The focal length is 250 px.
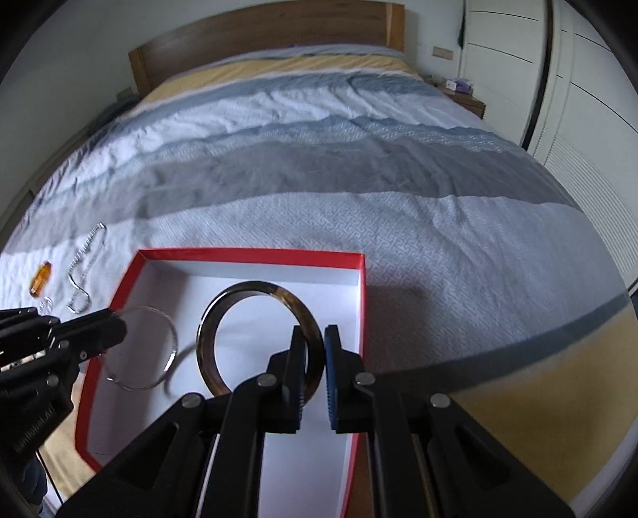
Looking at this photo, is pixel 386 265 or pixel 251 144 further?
pixel 251 144

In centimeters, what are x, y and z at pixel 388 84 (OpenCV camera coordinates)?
(26.2, -66.7, 67.5)

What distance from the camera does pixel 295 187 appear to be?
0.870 ft

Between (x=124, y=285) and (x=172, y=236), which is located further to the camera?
(x=172, y=236)

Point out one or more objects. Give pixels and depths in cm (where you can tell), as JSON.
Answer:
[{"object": "wooden headboard", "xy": [259, 36]}, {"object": "red box", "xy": [361, 274], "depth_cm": 16.1}, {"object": "thick brown bangle", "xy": [207, 342]}, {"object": "striped bed", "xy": [359, 167], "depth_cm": 28.5}]

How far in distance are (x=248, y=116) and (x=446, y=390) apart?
58.7 centimetres

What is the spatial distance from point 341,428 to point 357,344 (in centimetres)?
9.8

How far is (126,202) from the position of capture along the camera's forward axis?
0.949 ft

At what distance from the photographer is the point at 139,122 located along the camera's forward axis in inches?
27.82

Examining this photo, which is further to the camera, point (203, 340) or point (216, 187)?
point (216, 187)

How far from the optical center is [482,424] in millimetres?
114

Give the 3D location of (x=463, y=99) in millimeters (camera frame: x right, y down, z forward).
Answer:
(913, -1046, 1033)

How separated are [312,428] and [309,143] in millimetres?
357

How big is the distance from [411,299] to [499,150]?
42.0cm

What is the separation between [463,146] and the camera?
33.9 cm

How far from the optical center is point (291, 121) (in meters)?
0.412

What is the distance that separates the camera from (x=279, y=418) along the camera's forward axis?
65 millimetres

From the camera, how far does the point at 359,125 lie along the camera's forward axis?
37.9 centimetres
